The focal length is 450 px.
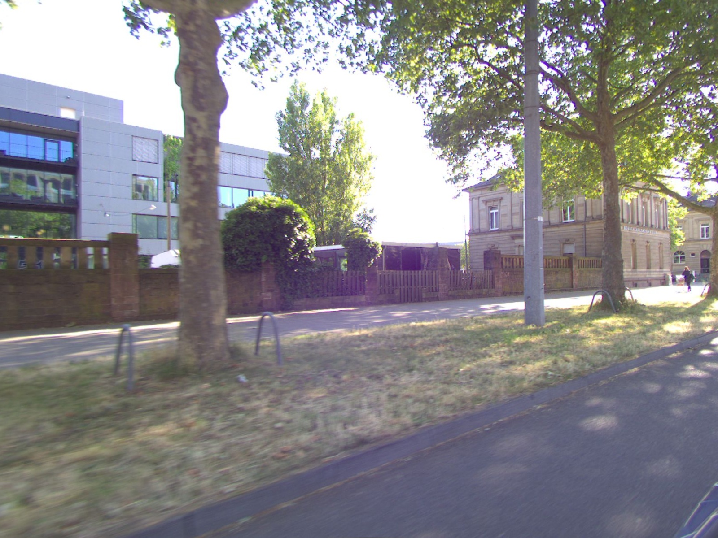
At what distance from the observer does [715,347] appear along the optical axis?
26.8 ft

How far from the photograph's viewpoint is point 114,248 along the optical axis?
13053 millimetres

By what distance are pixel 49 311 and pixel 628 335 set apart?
14.1m

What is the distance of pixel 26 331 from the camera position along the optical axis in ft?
36.9

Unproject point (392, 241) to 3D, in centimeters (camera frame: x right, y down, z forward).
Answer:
(165, -128, 2151)

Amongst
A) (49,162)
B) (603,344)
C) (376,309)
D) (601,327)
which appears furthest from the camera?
(49,162)

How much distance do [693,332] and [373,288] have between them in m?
11.9

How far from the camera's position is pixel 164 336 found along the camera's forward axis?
19.4 feet

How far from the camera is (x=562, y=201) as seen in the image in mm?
29969

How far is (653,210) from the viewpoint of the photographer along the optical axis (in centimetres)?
4097

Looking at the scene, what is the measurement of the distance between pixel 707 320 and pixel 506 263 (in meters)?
14.8

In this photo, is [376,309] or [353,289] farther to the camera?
[353,289]

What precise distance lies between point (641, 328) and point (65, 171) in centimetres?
5005

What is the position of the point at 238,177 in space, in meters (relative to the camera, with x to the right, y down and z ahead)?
(-13.89, -10.18, 51.63)

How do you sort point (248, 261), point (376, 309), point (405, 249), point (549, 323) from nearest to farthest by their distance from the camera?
1. point (549, 323)
2. point (248, 261)
3. point (376, 309)
4. point (405, 249)

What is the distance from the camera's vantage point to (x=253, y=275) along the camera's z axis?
51.8ft

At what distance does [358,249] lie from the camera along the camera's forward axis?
18699mm

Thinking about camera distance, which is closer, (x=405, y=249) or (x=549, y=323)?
(x=549, y=323)

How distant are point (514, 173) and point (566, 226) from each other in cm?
1942

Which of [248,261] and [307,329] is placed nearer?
[307,329]

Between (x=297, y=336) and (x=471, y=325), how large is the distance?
4.31 metres

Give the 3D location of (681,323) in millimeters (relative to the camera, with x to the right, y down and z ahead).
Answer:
(8016, 1289, 10865)

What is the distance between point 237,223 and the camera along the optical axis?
1541 centimetres
